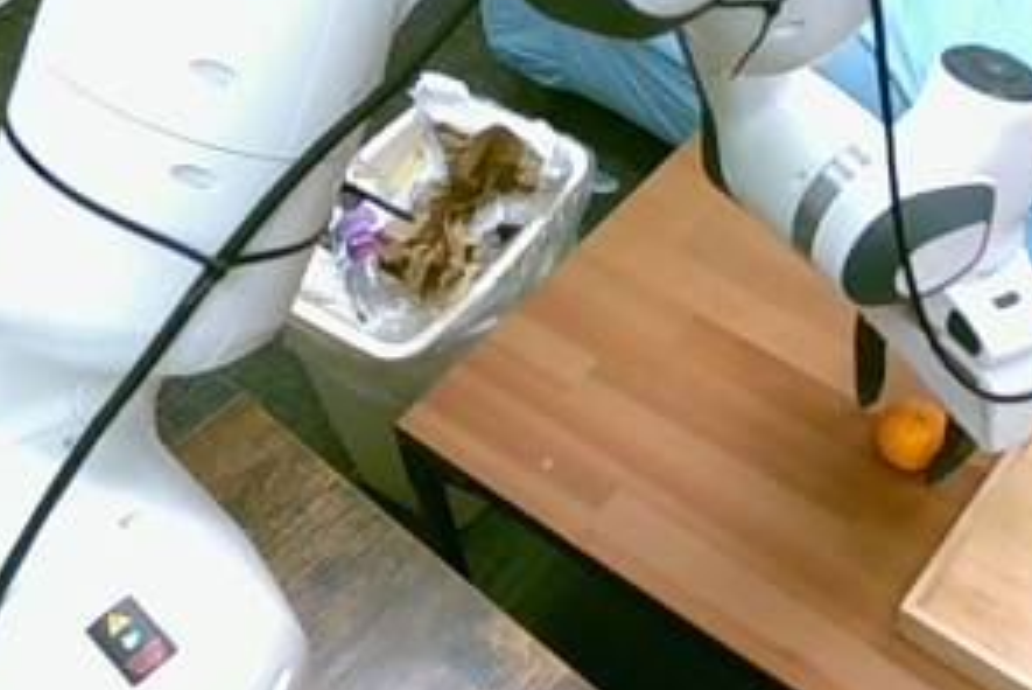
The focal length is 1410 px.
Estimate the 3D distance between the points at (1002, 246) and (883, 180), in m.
0.13
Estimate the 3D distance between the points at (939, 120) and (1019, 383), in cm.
19.9
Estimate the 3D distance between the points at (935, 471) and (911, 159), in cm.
31.5
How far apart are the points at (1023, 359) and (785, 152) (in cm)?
21.9
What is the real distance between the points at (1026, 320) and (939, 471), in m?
0.18
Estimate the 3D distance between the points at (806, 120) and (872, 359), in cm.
28.2
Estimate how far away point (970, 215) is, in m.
0.83
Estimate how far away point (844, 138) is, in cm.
84.7
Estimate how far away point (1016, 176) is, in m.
0.86
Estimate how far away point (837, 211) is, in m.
0.83
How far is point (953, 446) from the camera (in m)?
1.01
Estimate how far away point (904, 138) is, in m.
0.84
